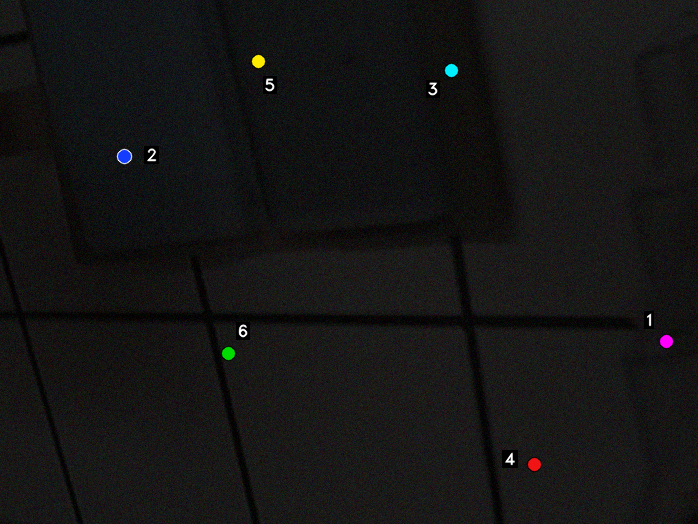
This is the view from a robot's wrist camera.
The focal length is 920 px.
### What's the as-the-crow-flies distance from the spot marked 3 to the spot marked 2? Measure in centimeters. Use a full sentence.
The distance separating the spot marked 3 and the spot marked 2 is roughly 12.6cm.

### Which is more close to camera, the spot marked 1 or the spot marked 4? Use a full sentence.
The nearer to the camera, of the spot marked 1 and the spot marked 4, is the spot marked 1.

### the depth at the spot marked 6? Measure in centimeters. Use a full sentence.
The depth at the spot marked 6 is 31.5cm.

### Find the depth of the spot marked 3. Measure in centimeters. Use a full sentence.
Judging by eye, the spot marked 3 is 22.9cm from the camera.

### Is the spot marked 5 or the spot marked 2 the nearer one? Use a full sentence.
Of the spot marked 5 and the spot marked 2, the shallower in depth is the spot marked 5.

